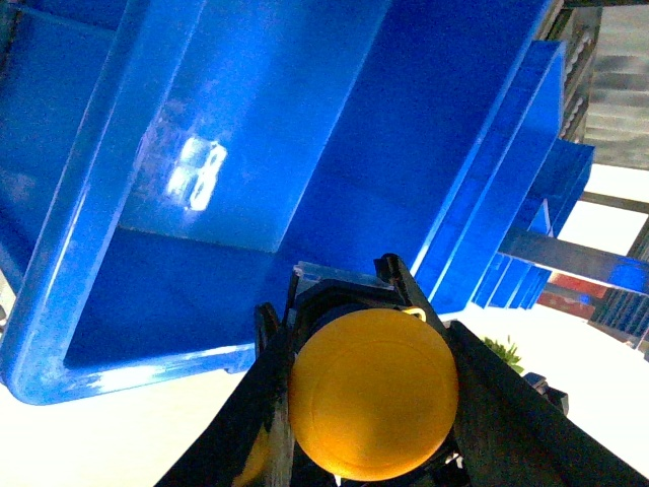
1. What is the distance between the camera and the surface at (474, 448)? (Unit: inches) Round it.
3 inches
2. The yellow cap seen at (374, 394) is less than 1.8 inches from camera, true? Reply YES or NO.
NO
3. Estimate the camera's range to the surface at (174, 214). (Unit: inches) Round it.
14 inches
